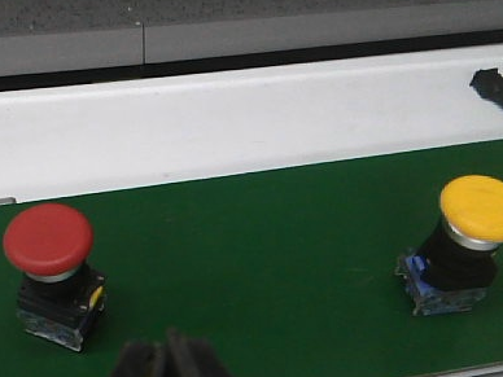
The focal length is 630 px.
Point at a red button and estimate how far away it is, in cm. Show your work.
Pixel: (47, 240)
Endpoints: (3, 239), (92, 239)
Apparent span = 92 − 3 = 89 px
Actual span ≈ 3.9 cm
Depth = focal length × actual span ÷ apparent span = 630 × 3.9 ÷ 89 = 27.6 cm
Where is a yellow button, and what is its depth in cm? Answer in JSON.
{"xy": [481, 206], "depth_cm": 28.5}
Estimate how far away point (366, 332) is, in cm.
33.0
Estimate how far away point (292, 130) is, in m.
0.519
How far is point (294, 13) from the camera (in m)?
0.520
